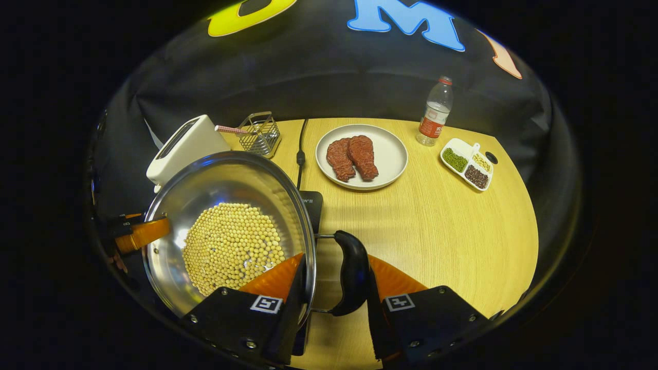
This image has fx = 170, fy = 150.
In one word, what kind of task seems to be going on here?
Cooking
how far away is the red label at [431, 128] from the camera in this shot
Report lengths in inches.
13.0
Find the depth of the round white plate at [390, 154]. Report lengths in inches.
14.4
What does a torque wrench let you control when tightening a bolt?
The tightening torque
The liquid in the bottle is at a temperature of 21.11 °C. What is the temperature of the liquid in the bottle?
The liquid in the bottle is at 21.11 °C.
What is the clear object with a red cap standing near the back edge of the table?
A plastic bottle
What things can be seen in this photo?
There is a metal pan of round yellowish beans, a plate with two reddish-brown pieces of food, a bottle, a divided dish, a small wire basket and a white appliance on a wooden table.
